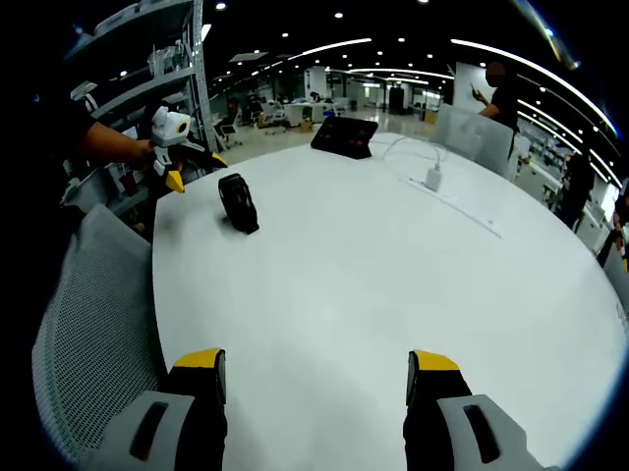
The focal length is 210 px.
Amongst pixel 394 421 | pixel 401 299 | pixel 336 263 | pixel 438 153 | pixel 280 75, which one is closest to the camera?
pixel 394 421

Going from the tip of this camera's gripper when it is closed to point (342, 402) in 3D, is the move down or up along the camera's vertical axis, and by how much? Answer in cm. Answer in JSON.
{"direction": "down", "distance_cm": 7.8}

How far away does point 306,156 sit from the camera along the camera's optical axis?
0.591m

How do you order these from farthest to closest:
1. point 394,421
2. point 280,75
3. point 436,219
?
1. point 280,75
2. point 436,219
3. point 394,421

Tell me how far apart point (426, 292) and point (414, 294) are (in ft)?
0.059

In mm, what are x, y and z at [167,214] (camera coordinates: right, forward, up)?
(-373, 420, 91)

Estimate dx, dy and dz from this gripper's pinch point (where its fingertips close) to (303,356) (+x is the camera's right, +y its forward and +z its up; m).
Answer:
(-0.017, 0.064, -0.044)

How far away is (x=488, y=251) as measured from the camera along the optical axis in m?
0.278

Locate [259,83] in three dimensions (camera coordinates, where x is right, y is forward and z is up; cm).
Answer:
(-146.2, 395.6, 430.9)

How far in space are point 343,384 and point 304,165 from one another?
518 mm

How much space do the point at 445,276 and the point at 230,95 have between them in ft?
18.917

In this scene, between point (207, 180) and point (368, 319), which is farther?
point (207, 180)

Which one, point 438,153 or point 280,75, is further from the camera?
point 280,75

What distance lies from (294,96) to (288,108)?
4.749 ft

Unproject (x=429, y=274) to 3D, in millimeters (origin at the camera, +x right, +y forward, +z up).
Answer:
(155, 254, -32)

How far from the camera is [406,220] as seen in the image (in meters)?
0.341

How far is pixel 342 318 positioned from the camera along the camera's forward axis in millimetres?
219

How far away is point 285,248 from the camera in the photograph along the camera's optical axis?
30.1 cm

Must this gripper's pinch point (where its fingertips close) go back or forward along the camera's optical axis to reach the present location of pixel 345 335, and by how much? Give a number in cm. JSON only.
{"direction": "forward", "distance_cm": 7.9}

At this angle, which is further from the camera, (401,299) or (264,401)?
(401,299)

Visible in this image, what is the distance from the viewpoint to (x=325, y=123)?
668 mm

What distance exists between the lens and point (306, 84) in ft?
13.570

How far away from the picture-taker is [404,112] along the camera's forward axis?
4.353 metres

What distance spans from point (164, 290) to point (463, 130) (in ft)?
4.293

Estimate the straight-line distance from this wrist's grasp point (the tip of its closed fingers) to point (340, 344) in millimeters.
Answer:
81

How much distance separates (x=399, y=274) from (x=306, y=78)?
19.014ft

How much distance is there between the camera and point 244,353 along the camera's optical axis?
19.1 centimetres
